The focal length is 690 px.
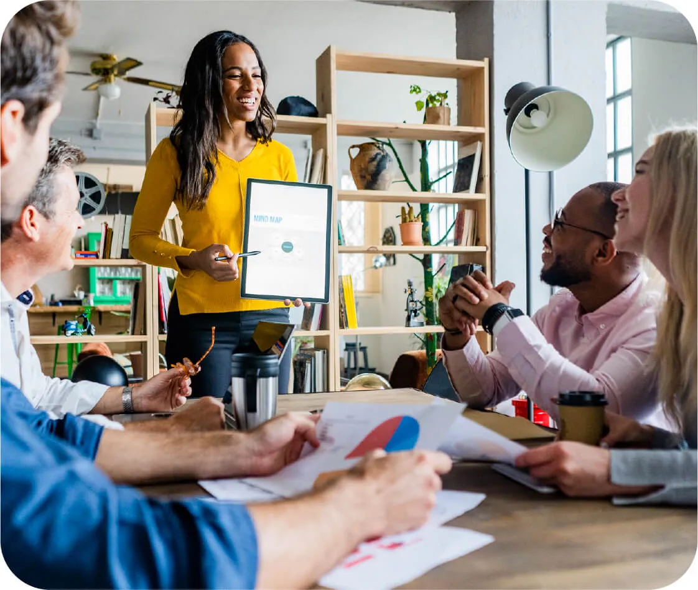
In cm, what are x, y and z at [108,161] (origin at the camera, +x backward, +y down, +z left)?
(-976, -189, 342)

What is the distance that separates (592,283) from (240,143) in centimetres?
127

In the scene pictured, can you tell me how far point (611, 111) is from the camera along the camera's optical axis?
19.2 feet

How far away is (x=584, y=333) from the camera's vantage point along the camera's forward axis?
5.66ft

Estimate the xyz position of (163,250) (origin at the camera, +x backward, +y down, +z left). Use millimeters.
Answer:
(-2186, -142, 591)

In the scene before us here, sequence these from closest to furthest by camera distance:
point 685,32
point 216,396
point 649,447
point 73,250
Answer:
1. point 649,447
2. point 216,396
3. point 685,32
4. point 73,250

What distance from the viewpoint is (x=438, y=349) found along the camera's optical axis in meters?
4.47

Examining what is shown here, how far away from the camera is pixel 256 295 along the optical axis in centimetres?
220

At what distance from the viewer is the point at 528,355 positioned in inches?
57.1

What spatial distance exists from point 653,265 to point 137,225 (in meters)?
1.59

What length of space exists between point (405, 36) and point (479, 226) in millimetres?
2548

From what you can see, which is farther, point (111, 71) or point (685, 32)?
point (111, 71)

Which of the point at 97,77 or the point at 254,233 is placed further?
the point at 97,77

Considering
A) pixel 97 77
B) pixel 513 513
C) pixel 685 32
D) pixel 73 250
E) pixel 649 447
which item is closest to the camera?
pixel 513 513

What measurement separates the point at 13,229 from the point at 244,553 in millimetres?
950

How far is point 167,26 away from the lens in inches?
222

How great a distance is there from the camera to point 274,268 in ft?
7.59

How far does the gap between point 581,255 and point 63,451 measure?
1.38m

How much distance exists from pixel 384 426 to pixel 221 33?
1765 mm

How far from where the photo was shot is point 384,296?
34.1 feet

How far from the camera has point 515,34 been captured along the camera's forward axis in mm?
3859

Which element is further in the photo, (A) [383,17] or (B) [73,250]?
(B) [73,250]

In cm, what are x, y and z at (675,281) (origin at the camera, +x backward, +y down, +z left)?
(-119, -2, -57)
